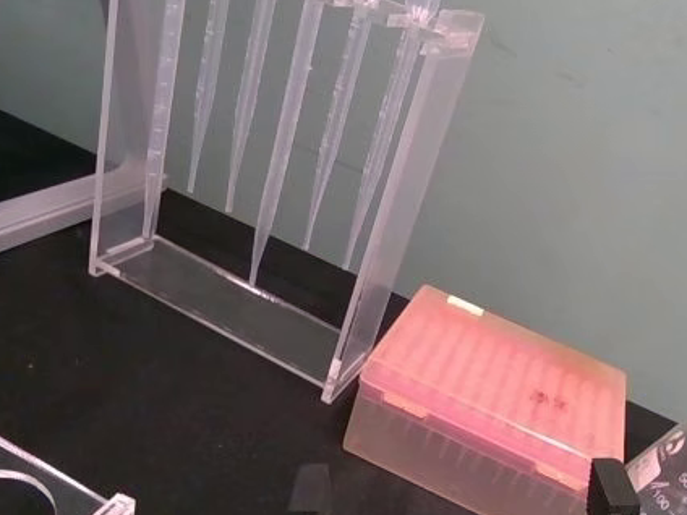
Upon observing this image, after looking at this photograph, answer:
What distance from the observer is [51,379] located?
29.2cm

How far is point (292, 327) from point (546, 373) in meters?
0.142

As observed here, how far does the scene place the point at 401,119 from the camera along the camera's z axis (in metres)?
0.284

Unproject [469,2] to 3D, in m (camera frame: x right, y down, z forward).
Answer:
(0.121, -0.245, 0.610)

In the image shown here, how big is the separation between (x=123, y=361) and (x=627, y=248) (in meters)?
0.520

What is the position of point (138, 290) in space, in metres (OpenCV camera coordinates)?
(-0.110, 0.018, 0.359)

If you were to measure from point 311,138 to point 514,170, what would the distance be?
0.755 ft

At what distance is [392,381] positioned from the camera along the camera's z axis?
10.60 inches

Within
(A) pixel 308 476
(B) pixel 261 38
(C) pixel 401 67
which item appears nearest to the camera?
(A) pixel 308 476

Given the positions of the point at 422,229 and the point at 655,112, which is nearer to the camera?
the point at 655,112

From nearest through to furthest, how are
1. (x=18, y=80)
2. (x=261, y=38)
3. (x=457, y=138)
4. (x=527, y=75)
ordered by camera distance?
(x=261, y=38) → (x=527, y=75) → (x=457, y=138) → (x=18, y=80)

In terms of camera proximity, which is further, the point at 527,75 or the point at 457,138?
the point at 457,138

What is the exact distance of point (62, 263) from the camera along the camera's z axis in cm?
36.4

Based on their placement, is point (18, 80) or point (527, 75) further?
point (18, 80)

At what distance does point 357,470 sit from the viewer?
0.933 feet

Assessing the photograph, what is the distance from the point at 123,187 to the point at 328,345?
0.445ft

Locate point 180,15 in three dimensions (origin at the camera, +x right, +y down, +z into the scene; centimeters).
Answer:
(-7.3, -10.9, 30.0)

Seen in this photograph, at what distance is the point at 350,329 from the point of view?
303 mm

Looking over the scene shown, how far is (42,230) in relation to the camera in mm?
379

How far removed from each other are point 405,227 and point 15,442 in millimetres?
183

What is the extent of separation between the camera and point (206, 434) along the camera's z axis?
0.284 metres

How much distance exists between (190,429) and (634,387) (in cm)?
58.4

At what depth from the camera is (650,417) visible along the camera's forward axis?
1.228 feet
